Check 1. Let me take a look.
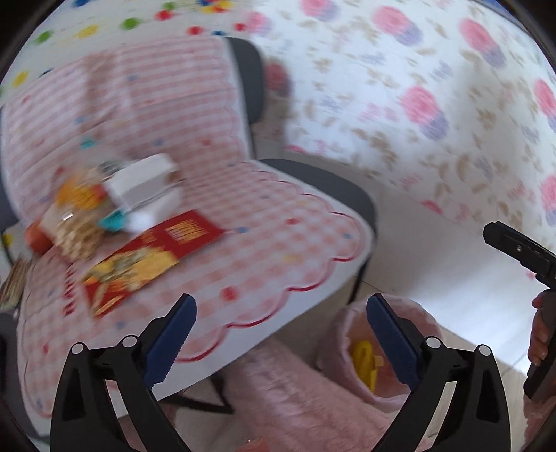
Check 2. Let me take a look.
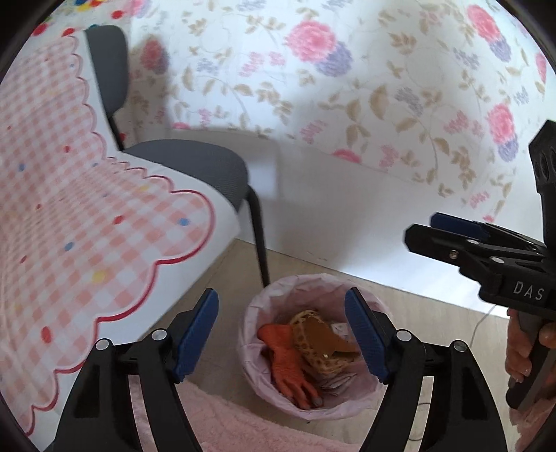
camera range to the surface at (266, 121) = 47.8 cm
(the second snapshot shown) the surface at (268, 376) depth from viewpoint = 32.1 cm
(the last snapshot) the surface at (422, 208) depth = 48.5 cm
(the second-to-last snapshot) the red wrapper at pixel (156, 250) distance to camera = 22.2 cm
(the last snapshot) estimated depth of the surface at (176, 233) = 18.4 cm
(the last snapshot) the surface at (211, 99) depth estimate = 47.0 cm
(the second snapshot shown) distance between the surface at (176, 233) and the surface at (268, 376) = 29.3 cm
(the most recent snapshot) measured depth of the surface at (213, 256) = 20.3 cm
